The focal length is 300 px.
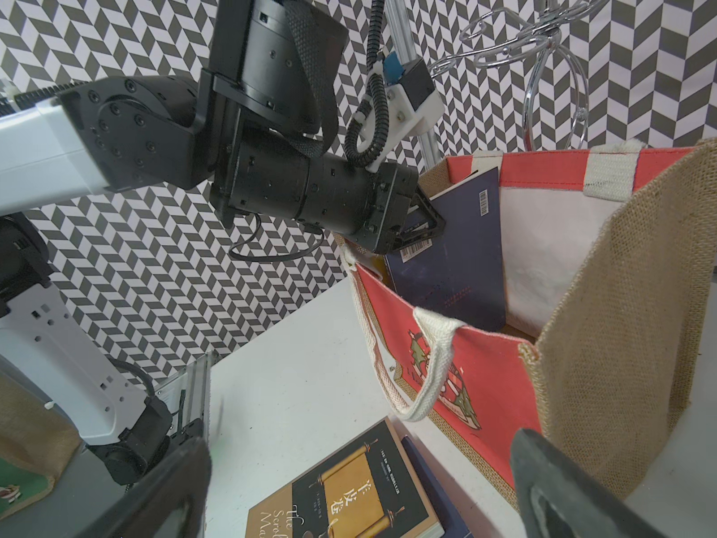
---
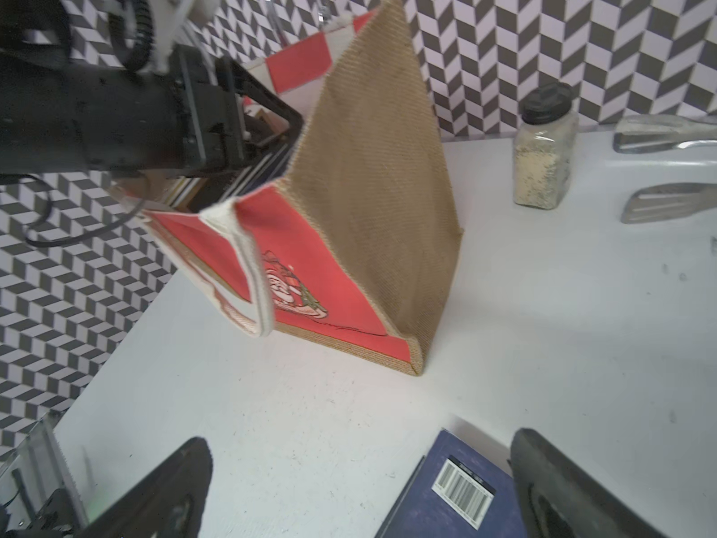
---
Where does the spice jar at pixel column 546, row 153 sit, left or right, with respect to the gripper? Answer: right
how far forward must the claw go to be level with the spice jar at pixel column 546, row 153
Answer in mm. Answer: around 266 mm
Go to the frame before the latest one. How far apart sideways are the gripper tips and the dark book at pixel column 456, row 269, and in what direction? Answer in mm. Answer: right 132 mm
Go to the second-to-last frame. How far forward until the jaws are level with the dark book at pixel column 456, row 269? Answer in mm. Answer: around 247 mm
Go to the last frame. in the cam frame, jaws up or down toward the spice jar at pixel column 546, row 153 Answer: up
